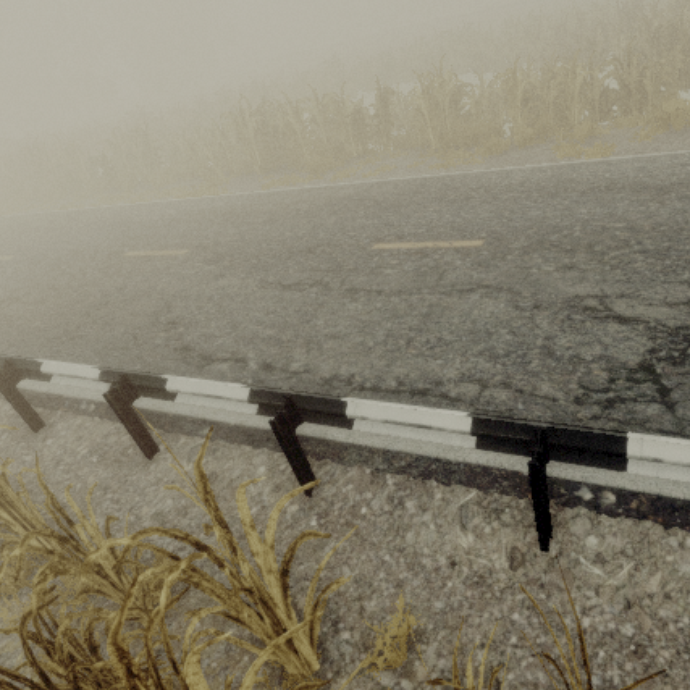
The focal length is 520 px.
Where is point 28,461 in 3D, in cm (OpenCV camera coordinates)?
(-346, 128, 635)

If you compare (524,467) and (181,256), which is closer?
(524,467)

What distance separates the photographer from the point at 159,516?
4.96 m

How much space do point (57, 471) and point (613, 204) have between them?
301 inches

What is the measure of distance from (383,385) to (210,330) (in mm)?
3056

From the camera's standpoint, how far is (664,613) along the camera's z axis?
9.53 ft

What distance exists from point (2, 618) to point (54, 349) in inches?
178

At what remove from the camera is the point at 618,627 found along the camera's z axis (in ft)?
9.63

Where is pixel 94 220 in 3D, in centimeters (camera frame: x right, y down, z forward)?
(-663, -340, 1487)

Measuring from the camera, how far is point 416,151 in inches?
523

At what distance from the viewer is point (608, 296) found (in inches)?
202

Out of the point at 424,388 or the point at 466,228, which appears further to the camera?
the point at 466,228

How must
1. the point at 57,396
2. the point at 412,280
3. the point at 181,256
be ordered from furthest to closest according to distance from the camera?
the point at 181,256 > the point at 57,396 > the point at 412,280

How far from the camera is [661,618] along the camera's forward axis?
2.89m

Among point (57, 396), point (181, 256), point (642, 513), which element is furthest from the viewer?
point (181, 256)

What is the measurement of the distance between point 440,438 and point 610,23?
68.3 ft

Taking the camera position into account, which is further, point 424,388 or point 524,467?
point 424,388

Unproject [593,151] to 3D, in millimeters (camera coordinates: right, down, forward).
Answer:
(4739, -3691, 9140)

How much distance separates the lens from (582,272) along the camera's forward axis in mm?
5650

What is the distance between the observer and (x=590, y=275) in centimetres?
555

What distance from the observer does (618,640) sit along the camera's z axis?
114 inches

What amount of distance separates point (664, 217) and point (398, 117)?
40.0 ft

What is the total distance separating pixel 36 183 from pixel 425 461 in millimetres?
24577
